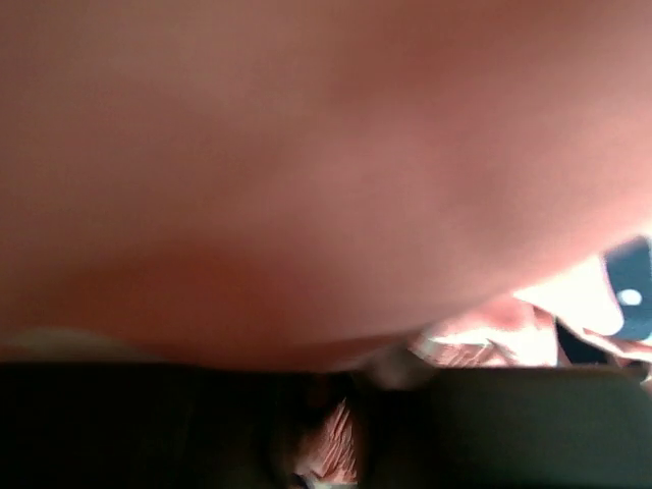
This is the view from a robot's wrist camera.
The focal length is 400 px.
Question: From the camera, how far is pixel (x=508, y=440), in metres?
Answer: The depth is 0.031 m.

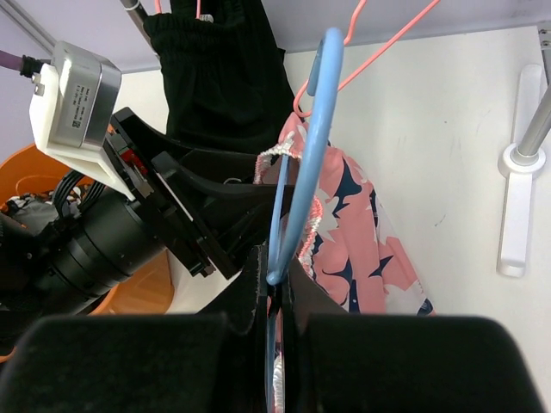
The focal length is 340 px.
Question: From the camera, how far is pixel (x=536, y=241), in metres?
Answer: The depth is 0.474 m.

